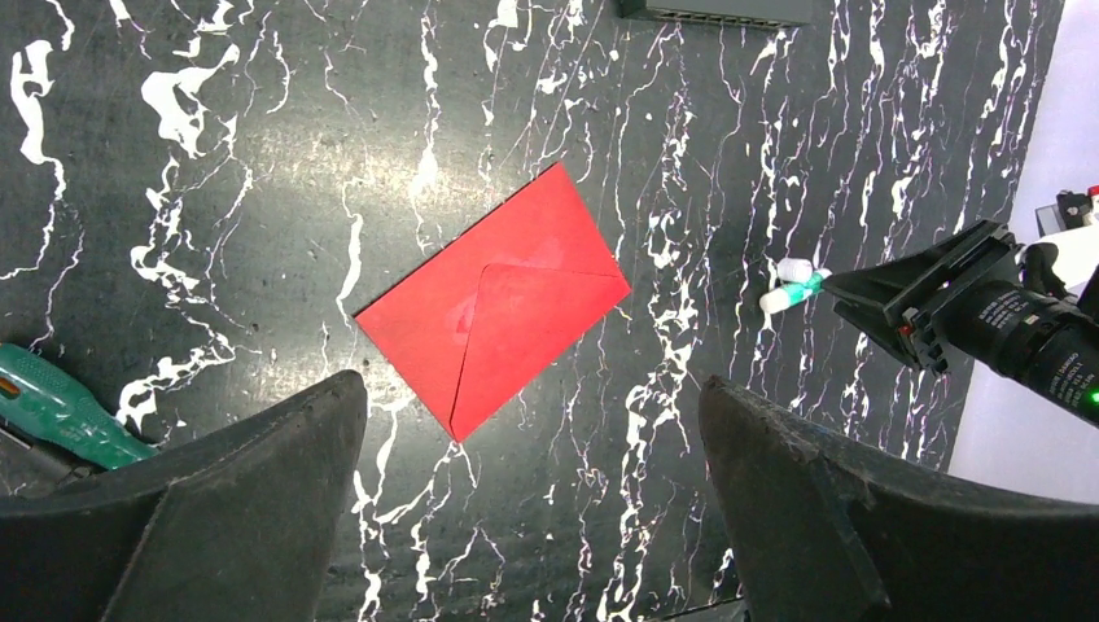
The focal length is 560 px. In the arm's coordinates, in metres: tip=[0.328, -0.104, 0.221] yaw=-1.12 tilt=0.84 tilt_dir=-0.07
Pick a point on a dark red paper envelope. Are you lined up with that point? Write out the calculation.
Dark red paper envelope: pixel (486, 314)
Going straight down, the gripper lands at: (362, 291)
Offset right in the image ≈ 0.076 m
Offset up in the image ≈ -0.019 m
Image right, in the arm's axes = (cos(yaw), sin(yaw)) = (cos(-1.12), sin(-1.12)) = (0.436, -0.900)
Image up, in the arm's axes = (-sin(yaw), cos(yaw)) = (0.900, 0.436)
Move = offset right · image right + offset up · image up = 0.076 · (0.436, -0.900) + (-0.019) · (0.900, 0.436) = (0.016, -0.077) m
Target = tip + move = (0.328, -0.104) + (0.016, -0.077) = (0.344, -0.181) m
Distance to move = √(0.016² + (-0.077)²) = 0.079 m
Lined up (within 0.02 m)? 0.079 ≥ 0.02, so no
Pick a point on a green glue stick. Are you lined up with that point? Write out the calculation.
Green glue stick: pixel (791, 294)
Going straight down, the gripper lands at: (362, 291)
Offset right in the image ≈ 0.350 m
Offset up in the image ≈ -0.021 m
Image right, in the arm's axes = (cos(yaw), sin(yaw)) = (cos(-1.12), sin(-1.12)) = (0.436, -0.900)
Image up, in the arm's axes = (-sin(yaw), cos(yaw)) = (0.900, 0.436)
Move = offset right · image right + offset up · image up = 0.350 · (0.436, -0.900) + (-0.021) · (0.900, 0.436) = (0.134, -0.324) m
Target = tip + move = (0.328, -0.104) + (0.134, -0.324) = (0.462, -0.428) m
Distance to move = √(0.134² + (-0.324)²) = 0.351 m
Lined up (within 0.02 m)? 0.351 ≥ 0.02, so no
